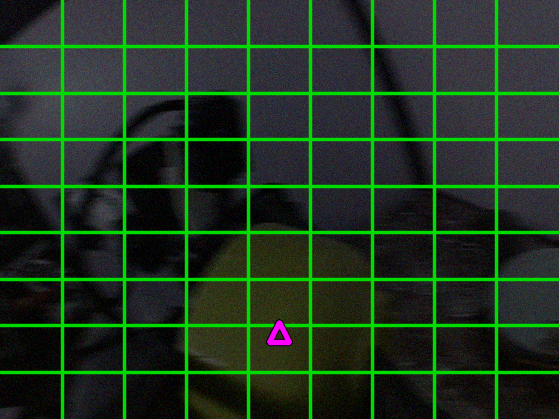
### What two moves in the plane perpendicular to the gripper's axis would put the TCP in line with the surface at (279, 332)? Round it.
0 cm right / 2 cm up

